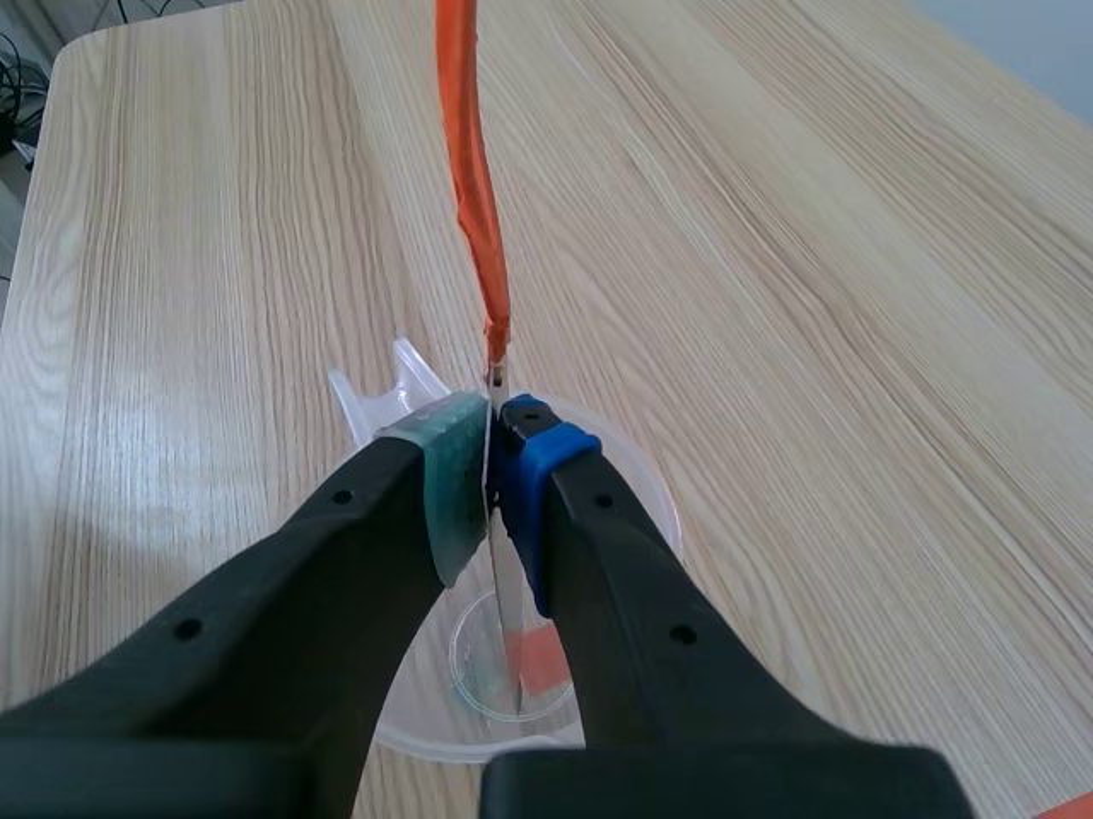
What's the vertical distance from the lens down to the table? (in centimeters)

24.0 cm

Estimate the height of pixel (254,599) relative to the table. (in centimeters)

17.4 cm

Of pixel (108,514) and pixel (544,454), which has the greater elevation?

pixel (544,454)

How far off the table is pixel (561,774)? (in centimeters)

19.0 cm

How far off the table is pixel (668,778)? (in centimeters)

18.9 cm

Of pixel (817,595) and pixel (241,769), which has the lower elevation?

pixel (817,595)

